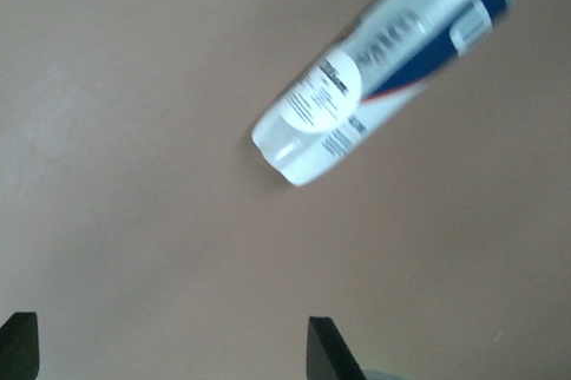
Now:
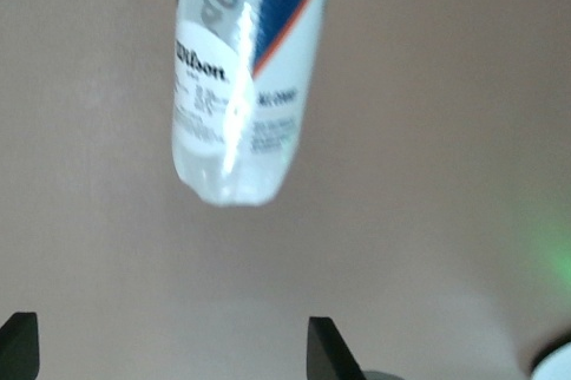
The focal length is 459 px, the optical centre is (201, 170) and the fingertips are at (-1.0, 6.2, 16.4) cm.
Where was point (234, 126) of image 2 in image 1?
[327, 123]
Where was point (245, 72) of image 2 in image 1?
[357, 99]
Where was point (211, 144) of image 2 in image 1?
[305, 123]
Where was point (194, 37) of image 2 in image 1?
[342, 63]
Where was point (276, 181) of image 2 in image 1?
[315, 173]
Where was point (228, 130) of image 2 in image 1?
[321, 123]
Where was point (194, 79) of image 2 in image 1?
[323, 83]
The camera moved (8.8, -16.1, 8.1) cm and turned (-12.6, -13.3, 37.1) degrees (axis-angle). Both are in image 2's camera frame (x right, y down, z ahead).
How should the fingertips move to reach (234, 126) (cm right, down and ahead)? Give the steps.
Match in image 1: (327, 123)
Lens distortion: small
Corrected for the turn = (327, 123) rotated by (12.6, 13.3, -37.1) degrees = (357, -101)
Shift in y = -101 − 126 = -227 px
Pixels from centre = -101 − 170 = -271 px
Depth = (focal length × move down − pixels from centre × move ahead) / shift = (459 × (-16.1) − (-271) × 8.1) / (-227) = (-7389.9 − (-2195.1)) / (-227) = -5194.8 / (-227) = 22.9 cm
Right of the camera = (x − centre x) × depth / focal length = (234 − 201) × 22.9 / 459 = 1.6 cm
Down from the camera = (y − centre y) × depth / focal length = (126 − 170) × 22.9 / 459 = -2.2 cm
Offset = (right, down, depth) − fingertips = (1.6, -2.2, 22.9) − (-1.0, 6.2, 16.4) = (2.6, -8.4, 6.5) cm
Between the fingers? no
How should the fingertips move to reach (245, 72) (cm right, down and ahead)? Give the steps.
Match in image 1: (357, 99)
Lens distortion: small
Corrected for the turn = (357, 99) rotated by (12.6, 13.3, -37.1) degrees = (372, -152)
Shift in y = -152 − 72 = -224 px
Pixels from centre = -152 − 170 = -322 px
Depth = (focal length × move down − pixels from centre × move ahead) / shift = (459 × (-16.1) − (-322) × 8.1) / (-224) = (-7389.9 − (-2608.2)) / (-224) = -4781.7 / (-224) = 21.3 cm
Right of the camera = (x − centre x) × depth / focal length = (245 − 201) × 21.3 / 459 = 2.0 cm
Down from the camera = (y − centre y) × depth / focal length = (72 − 170) × 21.3 / 459 = -4.5 cm
Offset = (right, down, depth) − fingertips = (2.0, -4.5, 21.3) − (-1.0, 6.2, 16.4) = (3.0, -10.7, 4.9) cm
Between the fingers? no
